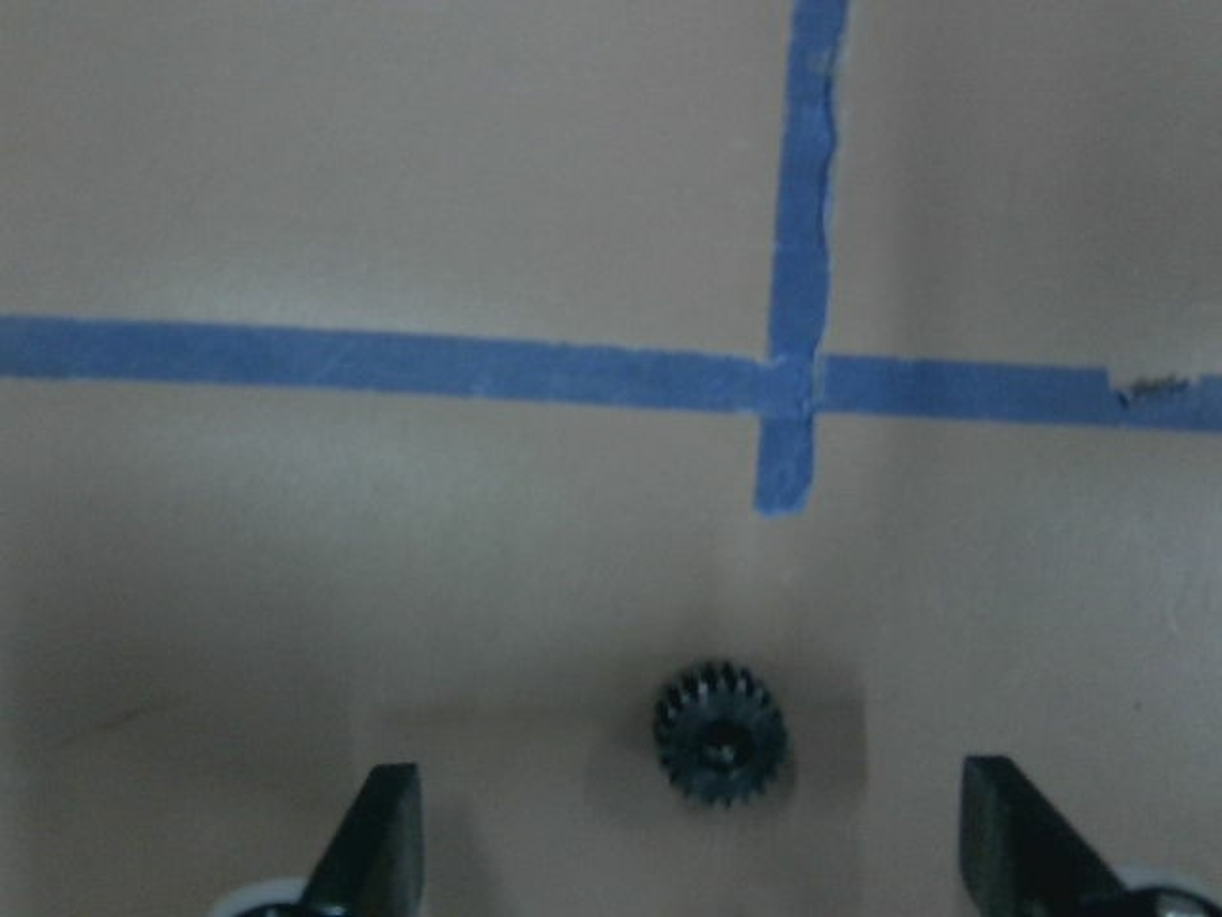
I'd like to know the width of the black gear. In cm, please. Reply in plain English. 2.2 cm
